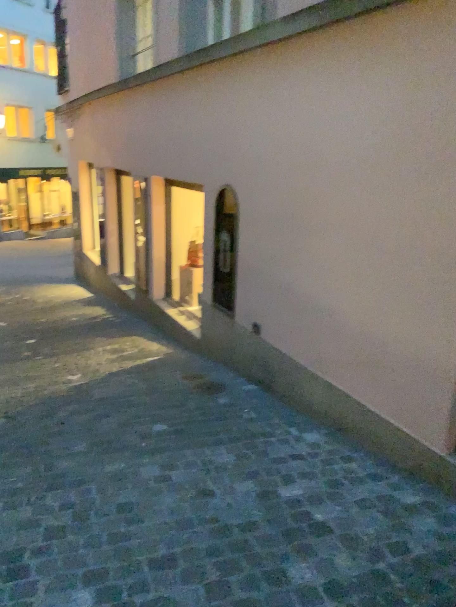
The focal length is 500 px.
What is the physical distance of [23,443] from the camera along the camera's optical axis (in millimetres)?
2967

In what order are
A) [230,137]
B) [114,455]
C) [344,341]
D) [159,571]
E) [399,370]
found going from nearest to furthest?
[159,571] → [399,370] → [114,455] → [344,341] → [230,137]

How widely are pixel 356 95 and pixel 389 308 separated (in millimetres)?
1154

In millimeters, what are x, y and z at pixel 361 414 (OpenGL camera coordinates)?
(773, -683, -2904)

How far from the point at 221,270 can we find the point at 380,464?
236cm

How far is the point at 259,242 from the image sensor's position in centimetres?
382

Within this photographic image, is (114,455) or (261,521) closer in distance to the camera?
(261,521)

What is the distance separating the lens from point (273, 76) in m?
3.43

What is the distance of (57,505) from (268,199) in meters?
2.38

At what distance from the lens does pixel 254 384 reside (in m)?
3.95

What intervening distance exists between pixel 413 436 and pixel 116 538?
1504 mm

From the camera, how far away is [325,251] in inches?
121

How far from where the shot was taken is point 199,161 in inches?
188

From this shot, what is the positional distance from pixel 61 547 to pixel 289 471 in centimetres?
112

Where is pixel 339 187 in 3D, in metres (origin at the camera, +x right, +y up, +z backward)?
(0.64, 0.63, -2.88)

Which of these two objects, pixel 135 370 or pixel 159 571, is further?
pixel 135 370

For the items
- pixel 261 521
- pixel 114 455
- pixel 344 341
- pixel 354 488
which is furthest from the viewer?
pixel 344 341

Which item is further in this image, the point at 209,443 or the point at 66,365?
the point at 66,365

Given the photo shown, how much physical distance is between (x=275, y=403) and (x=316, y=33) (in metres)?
2.38

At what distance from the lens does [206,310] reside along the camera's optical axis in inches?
191

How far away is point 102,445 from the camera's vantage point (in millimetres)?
2910

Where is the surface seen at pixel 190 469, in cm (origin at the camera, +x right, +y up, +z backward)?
(-19, -90, -261)

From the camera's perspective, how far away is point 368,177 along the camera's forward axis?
2.66 meters
